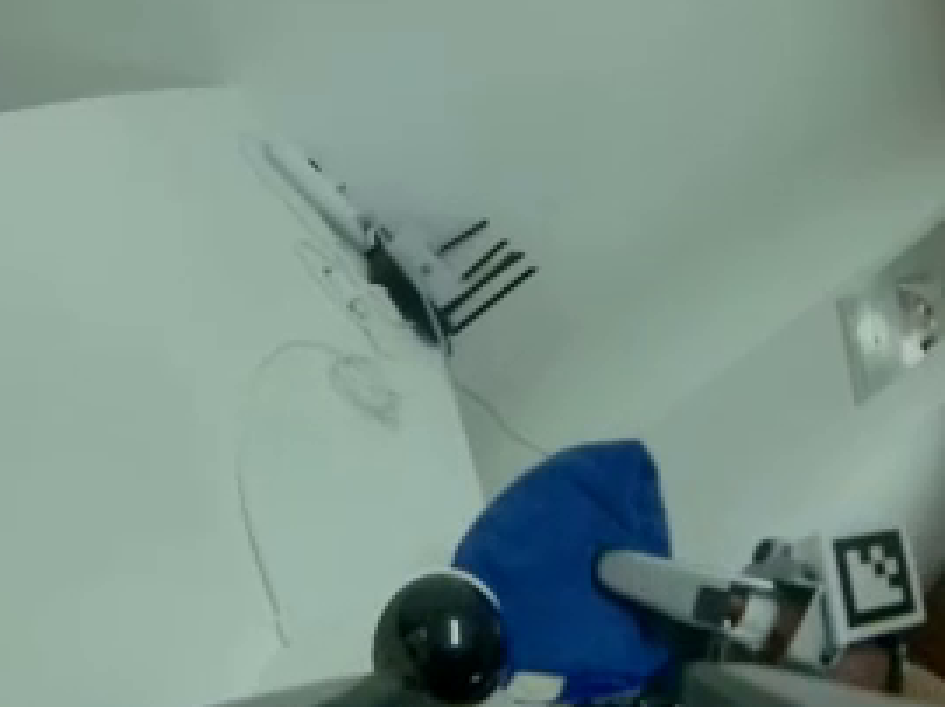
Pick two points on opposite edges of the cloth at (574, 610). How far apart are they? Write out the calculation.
Physical size ≈ 13.8 cm
Opposite edges: (546, 459), (592, 703)
Size in pixels = √((592 - 546)² + (703 - 459)²) = 248 px
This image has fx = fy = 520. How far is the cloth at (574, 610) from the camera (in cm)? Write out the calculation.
Depth = focal length × physical size / size in pixels = 520 × 13.8 / 248 = 28.9 cm
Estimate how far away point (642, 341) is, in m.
1.31
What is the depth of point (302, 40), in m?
0.75
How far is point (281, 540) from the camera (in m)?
0.29
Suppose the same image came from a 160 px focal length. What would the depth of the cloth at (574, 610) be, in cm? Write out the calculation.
Depth = focal length × physical size / size in pixels = 160 × 13.8 / 248 = 8.9 cm
